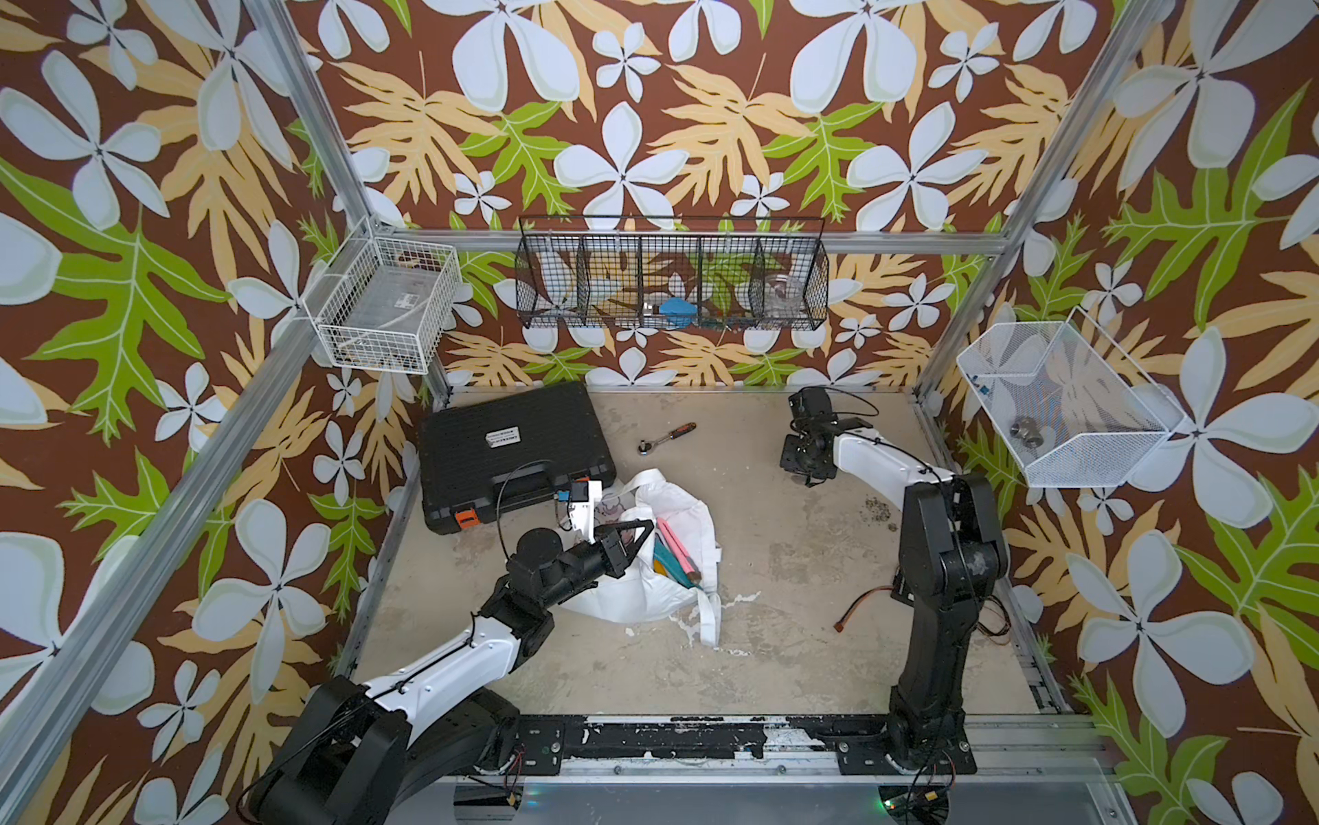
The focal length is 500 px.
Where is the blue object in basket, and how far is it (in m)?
(680, 312), 0.961 m
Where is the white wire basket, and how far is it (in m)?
(386, 302), 0.865 m
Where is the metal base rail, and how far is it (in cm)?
(586, 746), 76.7 cm
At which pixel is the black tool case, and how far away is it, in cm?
(479, 459), 99.6 cm
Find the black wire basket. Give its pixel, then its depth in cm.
(589, 284), 100.7 cm
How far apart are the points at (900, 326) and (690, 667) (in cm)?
85.6
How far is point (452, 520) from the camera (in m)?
0.946
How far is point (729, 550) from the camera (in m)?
0.969
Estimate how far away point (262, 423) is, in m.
0.649
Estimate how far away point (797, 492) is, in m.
1.041
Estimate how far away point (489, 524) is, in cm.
99.8
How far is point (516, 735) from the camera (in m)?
0.688
